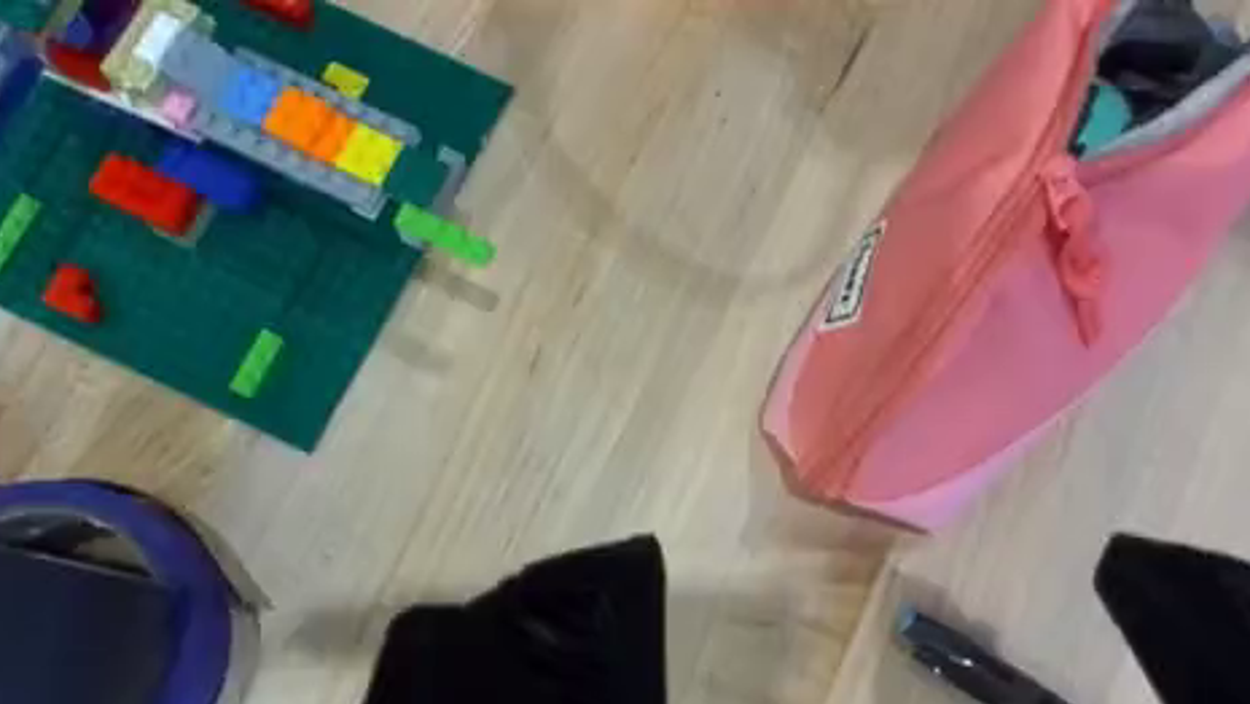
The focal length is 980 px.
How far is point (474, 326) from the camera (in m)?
0.360
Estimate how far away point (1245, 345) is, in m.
0.376
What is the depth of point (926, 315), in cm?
28.8
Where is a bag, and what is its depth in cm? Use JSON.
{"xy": [1022, 270], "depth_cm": 28.6}
